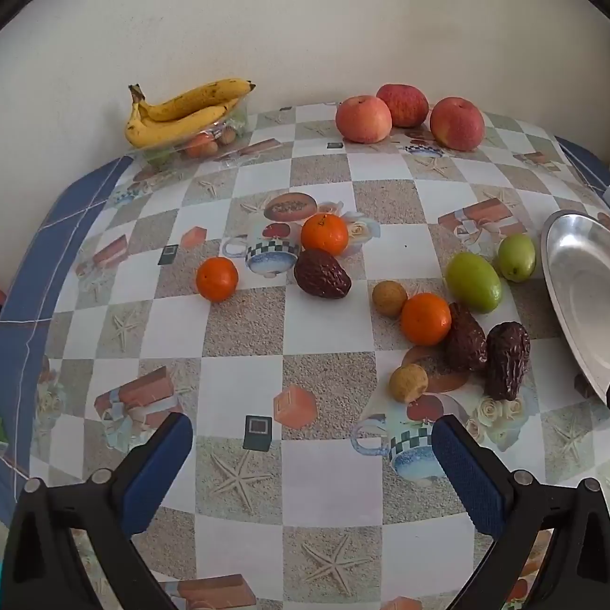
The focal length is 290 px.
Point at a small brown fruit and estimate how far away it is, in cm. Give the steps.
Location: (389, 295)
Opposite edges: (380, 313), (396, 282)
Apparent size = √((396 - 380)² + (313 - 282)²) = 35 px
Physical size ≈ 2.5 cm
Distance from the camera = focal length × physical size / apparent size = 290 × 2.5 / 35 = 20.7 cm
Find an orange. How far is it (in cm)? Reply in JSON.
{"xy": [425, 314], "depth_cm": 17.8}
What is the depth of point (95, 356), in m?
0.230
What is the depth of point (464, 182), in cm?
25.4
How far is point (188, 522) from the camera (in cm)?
16.3
